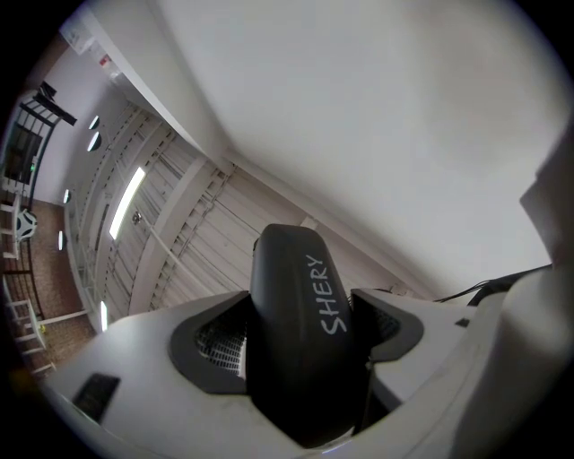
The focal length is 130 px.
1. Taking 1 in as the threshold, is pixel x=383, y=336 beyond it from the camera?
yep
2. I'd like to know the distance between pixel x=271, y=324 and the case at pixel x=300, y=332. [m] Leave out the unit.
0.021
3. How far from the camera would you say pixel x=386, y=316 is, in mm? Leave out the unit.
63
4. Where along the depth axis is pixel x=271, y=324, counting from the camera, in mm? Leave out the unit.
78
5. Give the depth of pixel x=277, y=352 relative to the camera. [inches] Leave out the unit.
2.5
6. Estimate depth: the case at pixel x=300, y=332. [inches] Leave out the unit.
2.8
